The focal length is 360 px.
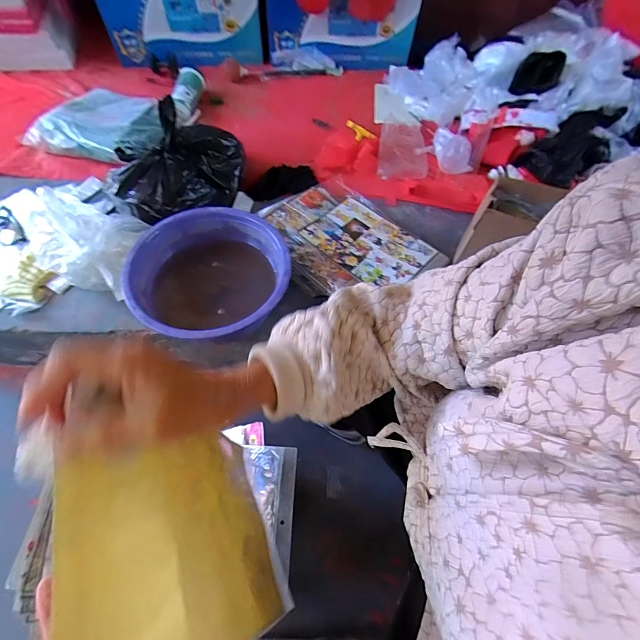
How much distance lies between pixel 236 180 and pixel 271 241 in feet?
0.734

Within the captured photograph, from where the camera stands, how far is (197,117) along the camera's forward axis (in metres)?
0.995

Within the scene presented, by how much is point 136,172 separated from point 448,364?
720 mm

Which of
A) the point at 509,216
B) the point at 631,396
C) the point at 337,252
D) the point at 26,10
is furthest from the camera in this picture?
the point at 26,10

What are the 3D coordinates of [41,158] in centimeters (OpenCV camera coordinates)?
(-70.9, -41.2, 91.1)

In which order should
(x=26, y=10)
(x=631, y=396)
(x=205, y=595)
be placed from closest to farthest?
(x=631, y=396)
(x=205, y=595)
(x=26, y=10)

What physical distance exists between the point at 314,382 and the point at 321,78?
1.226 meters

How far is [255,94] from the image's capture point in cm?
110.5

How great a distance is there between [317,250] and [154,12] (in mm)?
912

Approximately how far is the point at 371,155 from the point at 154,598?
0.934 m

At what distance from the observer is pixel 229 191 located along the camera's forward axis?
818 mm

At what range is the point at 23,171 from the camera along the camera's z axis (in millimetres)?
899

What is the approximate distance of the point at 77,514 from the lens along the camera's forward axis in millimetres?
259

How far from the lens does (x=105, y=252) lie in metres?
0.659

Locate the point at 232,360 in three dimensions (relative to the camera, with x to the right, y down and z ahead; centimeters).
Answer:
(-19.2, 9.0, 78.8)

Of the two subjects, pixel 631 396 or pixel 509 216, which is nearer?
pixel 631 396

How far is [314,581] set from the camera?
0.627 meters

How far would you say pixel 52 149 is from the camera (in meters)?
0.900

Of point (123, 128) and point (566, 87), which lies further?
point (566, 87)

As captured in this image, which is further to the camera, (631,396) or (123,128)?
(123,128)

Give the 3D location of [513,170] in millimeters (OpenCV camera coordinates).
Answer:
(502, -388, 929)

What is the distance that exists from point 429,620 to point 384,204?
79.8 cm

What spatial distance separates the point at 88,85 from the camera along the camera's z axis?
108.6 cm
